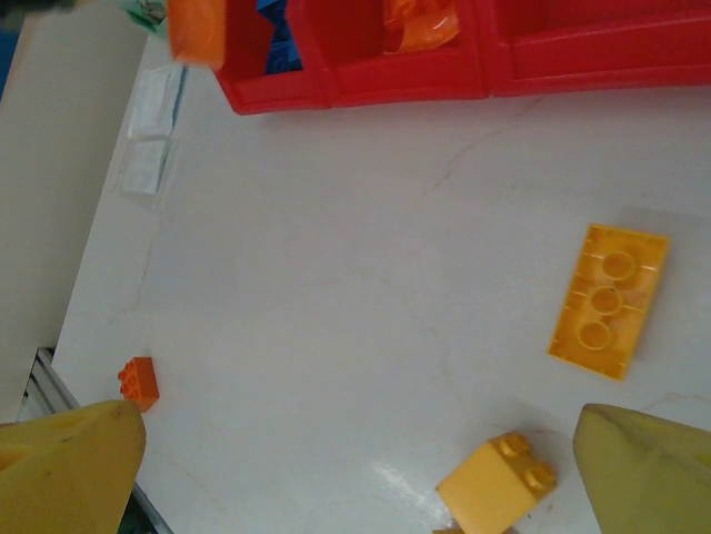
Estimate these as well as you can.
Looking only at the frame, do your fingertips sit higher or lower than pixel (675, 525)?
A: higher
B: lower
A
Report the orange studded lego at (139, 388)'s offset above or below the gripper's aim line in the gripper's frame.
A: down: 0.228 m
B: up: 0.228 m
A
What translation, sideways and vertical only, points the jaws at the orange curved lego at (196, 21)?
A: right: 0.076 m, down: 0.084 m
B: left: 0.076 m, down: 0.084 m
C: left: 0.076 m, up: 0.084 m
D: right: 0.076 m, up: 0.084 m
C
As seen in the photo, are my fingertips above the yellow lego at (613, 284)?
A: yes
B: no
B
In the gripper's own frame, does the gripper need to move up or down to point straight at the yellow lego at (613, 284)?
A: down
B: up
A
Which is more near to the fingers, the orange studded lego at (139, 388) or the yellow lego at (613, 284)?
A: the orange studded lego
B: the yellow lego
B
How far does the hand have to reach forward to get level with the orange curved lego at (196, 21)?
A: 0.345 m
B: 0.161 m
B
